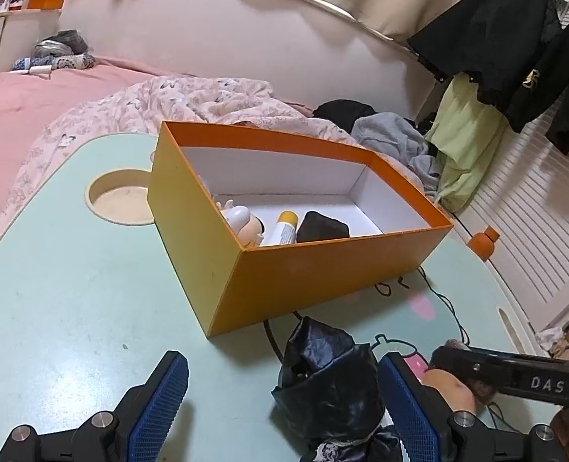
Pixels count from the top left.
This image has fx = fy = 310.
From the black pouch located at column 322, row 228 to the black folded umbrella located at column 332, row 406 it is 14.6 cm.
The orange box located at column 322, row 266 has a depth from the camera of 17.1 cm.
The black pouch located at column 322, row 228 sits 23.7 cm from the camera.
